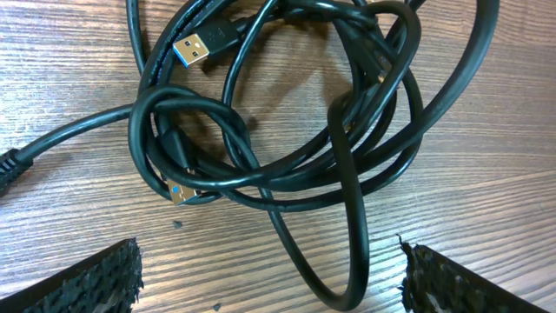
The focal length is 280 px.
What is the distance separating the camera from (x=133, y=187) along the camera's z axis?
0.148 m

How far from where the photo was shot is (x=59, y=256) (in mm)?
139

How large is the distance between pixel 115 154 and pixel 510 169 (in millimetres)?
322

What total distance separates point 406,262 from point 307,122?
0.144 m

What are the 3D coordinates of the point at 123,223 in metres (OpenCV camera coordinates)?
(-0.082, 0.035, 0.148)

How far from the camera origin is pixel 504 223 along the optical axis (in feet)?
0.876

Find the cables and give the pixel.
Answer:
[287,138]

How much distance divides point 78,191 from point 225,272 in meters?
0.092

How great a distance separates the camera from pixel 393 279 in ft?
0.734

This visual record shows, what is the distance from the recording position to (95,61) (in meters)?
0.135

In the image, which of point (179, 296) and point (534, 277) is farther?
point (534, 277)

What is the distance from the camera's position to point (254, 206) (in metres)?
0.139

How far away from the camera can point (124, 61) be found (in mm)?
140

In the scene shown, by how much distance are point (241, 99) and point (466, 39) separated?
19.0 cm

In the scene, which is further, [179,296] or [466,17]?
[466,17]

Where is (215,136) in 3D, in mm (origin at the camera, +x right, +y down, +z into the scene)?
(-36, -12, 160)

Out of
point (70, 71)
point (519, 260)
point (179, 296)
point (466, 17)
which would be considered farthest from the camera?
point (519, 260)

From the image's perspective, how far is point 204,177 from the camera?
0.119m
